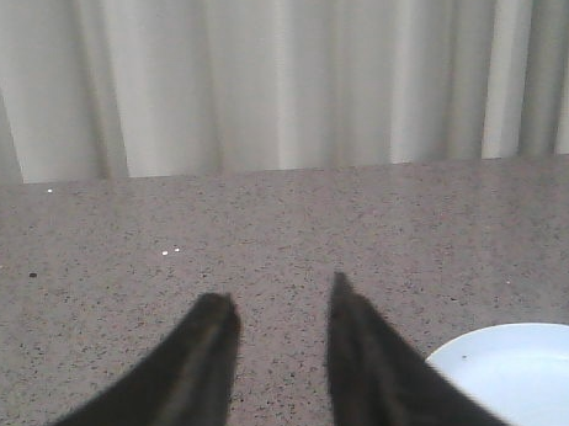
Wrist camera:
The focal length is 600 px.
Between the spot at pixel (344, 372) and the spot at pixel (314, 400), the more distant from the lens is the spot at pixel (314, 400).
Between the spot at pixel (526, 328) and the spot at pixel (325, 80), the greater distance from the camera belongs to the spot at pixel (325, 80).
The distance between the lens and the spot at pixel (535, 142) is 72.4 centimeters.
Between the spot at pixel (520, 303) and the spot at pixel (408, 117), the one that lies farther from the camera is the spot at pixel (408, 117).
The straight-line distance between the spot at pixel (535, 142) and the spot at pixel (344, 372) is 68.9 centimeters.
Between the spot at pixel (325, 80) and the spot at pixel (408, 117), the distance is 10.5 centimeters.
